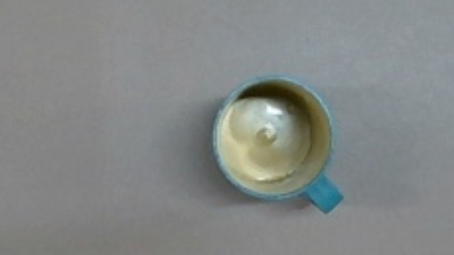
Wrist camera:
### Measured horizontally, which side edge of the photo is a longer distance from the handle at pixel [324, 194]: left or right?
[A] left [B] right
A

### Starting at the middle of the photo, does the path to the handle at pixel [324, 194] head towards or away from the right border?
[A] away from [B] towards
B

